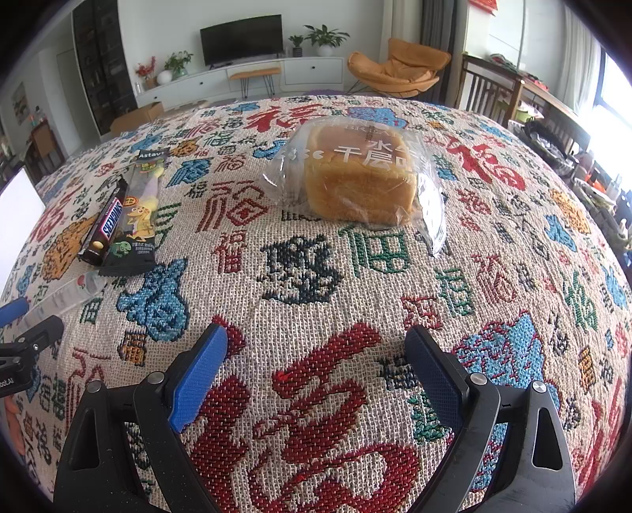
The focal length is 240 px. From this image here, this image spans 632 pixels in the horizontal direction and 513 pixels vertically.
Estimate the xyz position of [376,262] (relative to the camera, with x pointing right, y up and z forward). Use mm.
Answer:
(35, 0, 132)

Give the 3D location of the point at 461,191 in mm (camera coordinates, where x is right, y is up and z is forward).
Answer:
(127, 60, 175)

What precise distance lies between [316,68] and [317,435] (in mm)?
2568

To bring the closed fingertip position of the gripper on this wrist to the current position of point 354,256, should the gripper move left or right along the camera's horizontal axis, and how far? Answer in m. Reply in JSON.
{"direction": "right", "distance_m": 0.022}

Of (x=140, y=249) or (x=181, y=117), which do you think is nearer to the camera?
(x=140, y=249)

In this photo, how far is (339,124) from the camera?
0.473 ft

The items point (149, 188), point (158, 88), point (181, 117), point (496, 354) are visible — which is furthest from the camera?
point (158, 88)

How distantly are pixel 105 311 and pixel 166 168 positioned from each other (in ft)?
0.554

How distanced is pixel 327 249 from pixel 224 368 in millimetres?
83

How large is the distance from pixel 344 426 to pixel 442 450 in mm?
47

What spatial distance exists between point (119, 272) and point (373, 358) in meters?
0.156

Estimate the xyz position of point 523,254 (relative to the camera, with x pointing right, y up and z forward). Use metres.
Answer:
(0.157, 0.006, 0.132)

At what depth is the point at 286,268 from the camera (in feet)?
0.433

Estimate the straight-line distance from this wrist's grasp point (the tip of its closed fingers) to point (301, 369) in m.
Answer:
0.033

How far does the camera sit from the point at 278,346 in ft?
0.341

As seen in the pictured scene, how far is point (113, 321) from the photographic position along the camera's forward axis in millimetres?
109

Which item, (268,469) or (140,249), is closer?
(268,469)

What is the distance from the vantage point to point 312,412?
0.285ft

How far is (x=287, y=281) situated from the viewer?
12.7 cm

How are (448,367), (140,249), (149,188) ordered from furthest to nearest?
(149,188) → (140,249) → (448,367)

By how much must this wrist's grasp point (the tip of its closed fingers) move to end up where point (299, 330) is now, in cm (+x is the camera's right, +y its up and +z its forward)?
(-0.7, 0.5, -2.0)

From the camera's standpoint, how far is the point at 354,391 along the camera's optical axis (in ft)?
0.300

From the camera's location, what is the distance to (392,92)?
1.246 m

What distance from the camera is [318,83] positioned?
191.0 cm

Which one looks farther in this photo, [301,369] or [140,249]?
[140,249]

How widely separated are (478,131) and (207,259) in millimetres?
414

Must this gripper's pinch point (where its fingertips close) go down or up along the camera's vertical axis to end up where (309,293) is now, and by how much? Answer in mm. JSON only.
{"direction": "up", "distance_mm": 21}
